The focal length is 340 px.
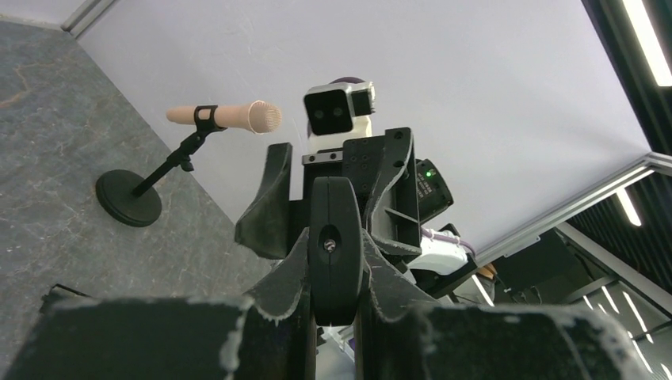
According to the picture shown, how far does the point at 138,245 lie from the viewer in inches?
22.40

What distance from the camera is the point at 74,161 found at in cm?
55.5

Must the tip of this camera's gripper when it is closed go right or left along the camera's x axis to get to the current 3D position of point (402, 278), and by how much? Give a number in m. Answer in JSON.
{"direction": "right", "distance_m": 0.019}

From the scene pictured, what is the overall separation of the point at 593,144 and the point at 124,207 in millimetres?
1011

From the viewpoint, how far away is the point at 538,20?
2.413 feet

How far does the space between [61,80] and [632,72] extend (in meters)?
3.167

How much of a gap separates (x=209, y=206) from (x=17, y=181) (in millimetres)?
381

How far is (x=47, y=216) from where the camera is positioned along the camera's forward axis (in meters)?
0.466

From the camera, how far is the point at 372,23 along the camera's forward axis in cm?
75.3

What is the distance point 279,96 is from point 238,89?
0.099 m

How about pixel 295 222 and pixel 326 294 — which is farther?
pixel 295 222

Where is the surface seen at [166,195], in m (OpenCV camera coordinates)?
(-0.362, 0.010, 0.701)

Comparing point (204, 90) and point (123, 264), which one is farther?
point (204, 90)

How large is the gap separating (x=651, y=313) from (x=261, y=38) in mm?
4854

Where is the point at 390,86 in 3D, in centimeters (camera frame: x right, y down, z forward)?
(11.4, -24.1, 79.2)

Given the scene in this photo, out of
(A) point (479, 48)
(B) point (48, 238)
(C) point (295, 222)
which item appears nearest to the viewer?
(C) point (295, 222)

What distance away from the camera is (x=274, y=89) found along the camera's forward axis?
803 millimetres

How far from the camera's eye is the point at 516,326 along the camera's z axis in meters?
0.033

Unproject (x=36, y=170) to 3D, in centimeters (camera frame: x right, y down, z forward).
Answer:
(-44.3, -2.8, 48.9)

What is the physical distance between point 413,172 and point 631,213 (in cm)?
413.9

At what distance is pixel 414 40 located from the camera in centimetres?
76.0

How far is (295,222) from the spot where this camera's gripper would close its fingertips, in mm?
141

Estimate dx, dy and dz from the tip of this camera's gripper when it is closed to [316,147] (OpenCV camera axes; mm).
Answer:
(-21, -60, 175)

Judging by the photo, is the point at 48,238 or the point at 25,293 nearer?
the point at 25,293

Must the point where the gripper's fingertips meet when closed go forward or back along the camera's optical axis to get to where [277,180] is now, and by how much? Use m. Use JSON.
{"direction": "forward", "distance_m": 0.118}

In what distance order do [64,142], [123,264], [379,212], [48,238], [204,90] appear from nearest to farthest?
[379,212]
[48,238]
[123,264]
[64,142]
[204,90]

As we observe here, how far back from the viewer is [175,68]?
31.28 inches
